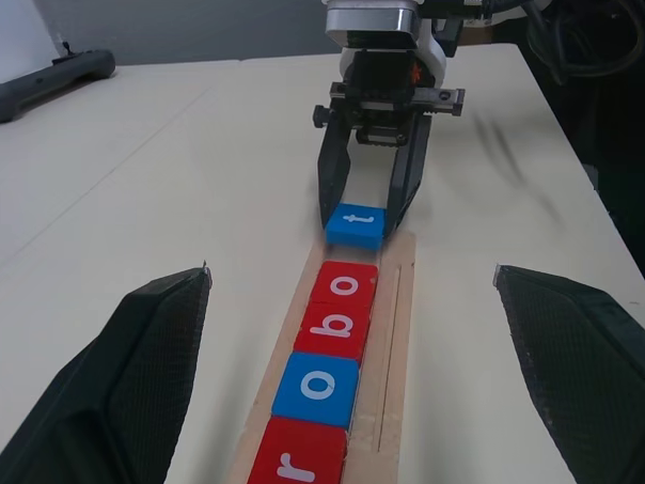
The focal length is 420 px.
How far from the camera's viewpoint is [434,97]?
0.252 m

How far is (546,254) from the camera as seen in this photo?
25.3 cm

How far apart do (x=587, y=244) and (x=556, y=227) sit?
2.1 centimetres

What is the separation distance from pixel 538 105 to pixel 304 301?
0.340 meters

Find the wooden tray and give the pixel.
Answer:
(397, 305)

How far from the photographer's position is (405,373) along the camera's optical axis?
192 millimetres

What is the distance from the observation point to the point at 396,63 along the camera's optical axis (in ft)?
0.799

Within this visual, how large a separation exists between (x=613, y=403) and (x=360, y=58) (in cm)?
22.9

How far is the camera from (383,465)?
0.532 ft

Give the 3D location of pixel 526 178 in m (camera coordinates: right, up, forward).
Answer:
(0.155, 0.048, 0.320)

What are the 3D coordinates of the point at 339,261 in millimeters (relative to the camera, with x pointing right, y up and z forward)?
(10, -12, 260)

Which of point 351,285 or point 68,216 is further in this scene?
point 68,216

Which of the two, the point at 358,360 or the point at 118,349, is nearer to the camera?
the point at 118,349

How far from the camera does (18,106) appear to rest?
1.862 feet

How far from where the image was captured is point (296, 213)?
310mm

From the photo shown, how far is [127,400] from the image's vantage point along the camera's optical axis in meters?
0.062

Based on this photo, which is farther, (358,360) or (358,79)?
(358,79)
